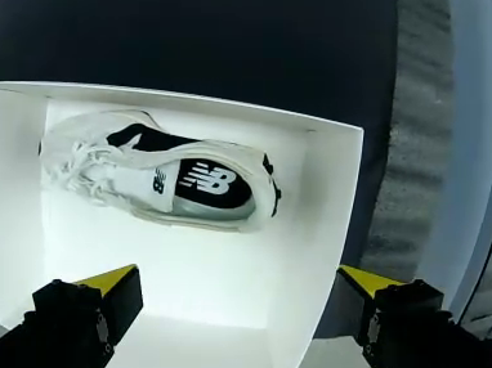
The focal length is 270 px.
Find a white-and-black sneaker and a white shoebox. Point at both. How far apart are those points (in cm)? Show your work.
White-and-black sneaker: at (171, 175), depth ≈ 24.7 cm
White shoebox: at (10, 200), depth ≈ 25.9 cm
Gap across the image ≈ 23.7 cm
Depth gap = 25.9 − 24.7 = 1.2 cm
Total distance = √(gap across the image² + depth gap²) = √(23.7² + 1.2²) = 23.7 cm
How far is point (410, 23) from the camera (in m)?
0.315
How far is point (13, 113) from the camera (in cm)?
24.5
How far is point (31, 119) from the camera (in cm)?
28.5
